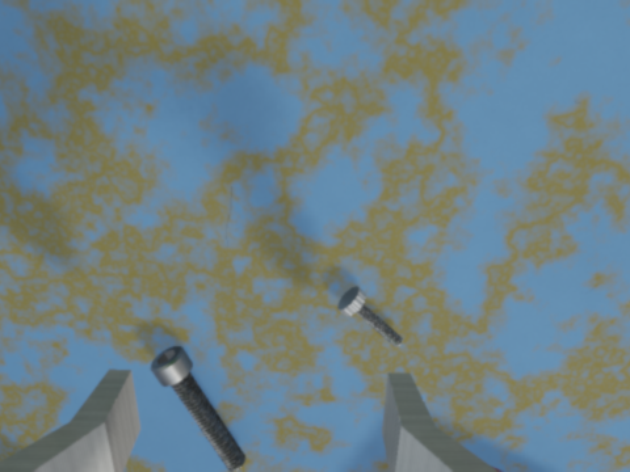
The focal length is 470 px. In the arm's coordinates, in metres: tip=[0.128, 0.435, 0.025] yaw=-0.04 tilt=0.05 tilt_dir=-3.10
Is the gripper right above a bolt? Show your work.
Bolt: pixel (355, 304)
Where the gripper would land: (274, 326)
Error right in the image ~ 0.025 m
Error up in the image ~ 0.016 m
Image right, in the arm's axes = (cos(yaw), sin(yaw)) = (cos(-0.04), sin(-0.04)) = (0.999, -0.040)
Image up, in the arm's axes = (-sin(yaw), cos(yaw)) = (0.040, 0.999)
Move = error right * image right + error up * image up = 0.025 * (0.999, -0.040) + 0.016 * (0.040, 0.999) = (0.026, 0.015) m
Target = tip + move = (0.128, 0.435) + (0.026, 0.015) = (0.154, 0.450) m
Length of the move = sqrt(0.026**2 + 0.015**2) = 0.030 m
Lined up (within 0.02 m)? 0.030 >= 0.02, so no
